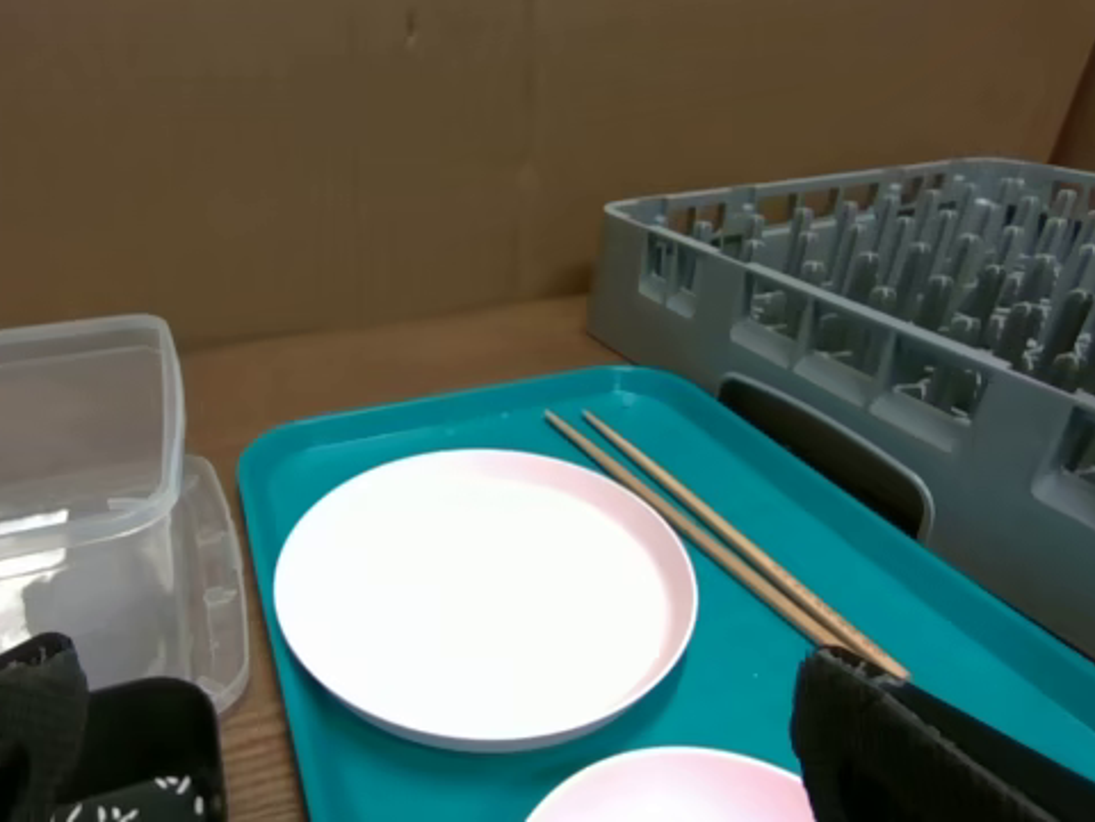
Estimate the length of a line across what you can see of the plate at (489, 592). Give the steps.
Physical size ≈ 18.2 cm
Edges: (274, 600), (696, 600)
Apparent size = 696 - 274 = 422 px
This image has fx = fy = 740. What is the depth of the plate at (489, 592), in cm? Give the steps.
Depth = focal length · physical size / apparent size = 740 · 18.2 / 422 = 31.9 cm
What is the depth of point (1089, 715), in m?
0.285
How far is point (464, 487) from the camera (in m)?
0.407
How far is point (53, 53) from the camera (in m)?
0.475
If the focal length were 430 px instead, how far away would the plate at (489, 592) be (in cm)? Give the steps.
Depth = focal length · physical size / apparent size = 430 · 18.2 / 422 = 18.5 cm
